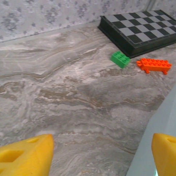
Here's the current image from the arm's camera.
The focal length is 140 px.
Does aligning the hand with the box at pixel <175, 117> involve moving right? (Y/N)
Y

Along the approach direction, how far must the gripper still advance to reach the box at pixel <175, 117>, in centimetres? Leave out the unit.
6.4

